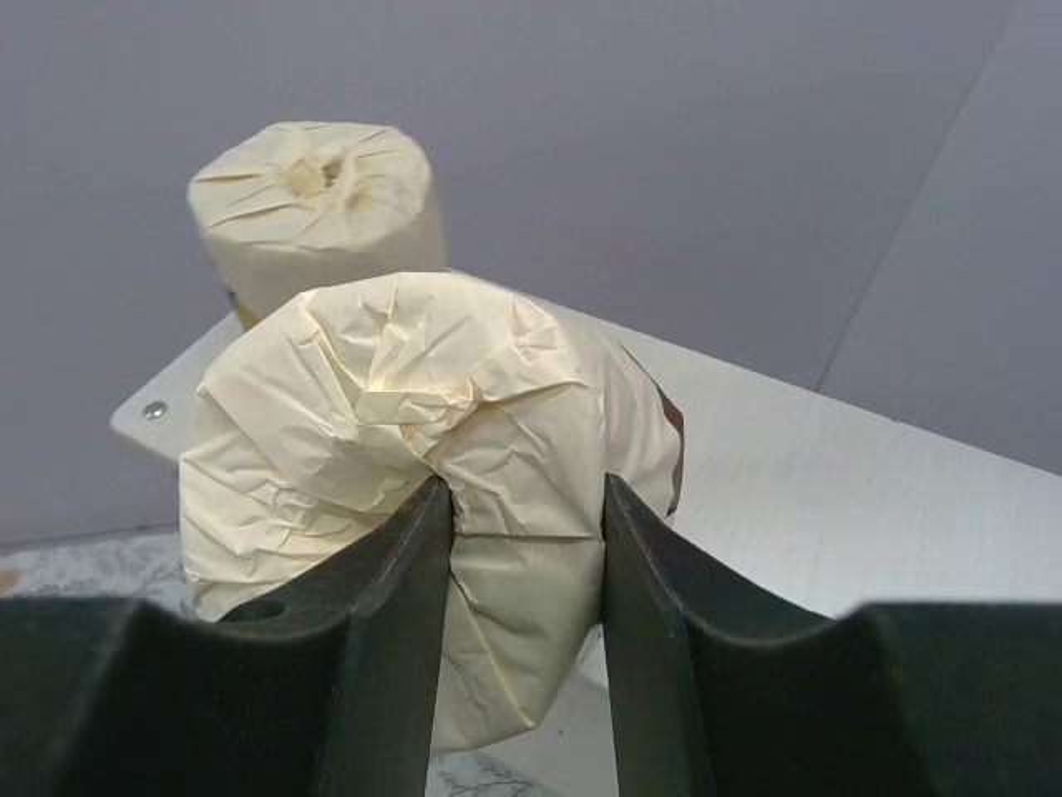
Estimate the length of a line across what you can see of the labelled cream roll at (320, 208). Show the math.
Real span ≈ 10.3 cm
Edge pixels: (205, 241), (430, 177)
Span in pixels = √((430 - 205)² + (241 - 177)²) = 234 px
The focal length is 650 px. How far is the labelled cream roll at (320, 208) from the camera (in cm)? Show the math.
Depth = focal length × real span / span in pixels = 650 × 10.3 / 234 = 28.6 cm
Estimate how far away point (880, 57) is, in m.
0.442
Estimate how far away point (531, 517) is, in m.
0.132
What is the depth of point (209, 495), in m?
0.153
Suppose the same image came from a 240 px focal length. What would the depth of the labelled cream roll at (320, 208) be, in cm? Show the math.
Depth = focal length × real span / span in pixels = 240 × 10.3 / 234 = 10.6 cm
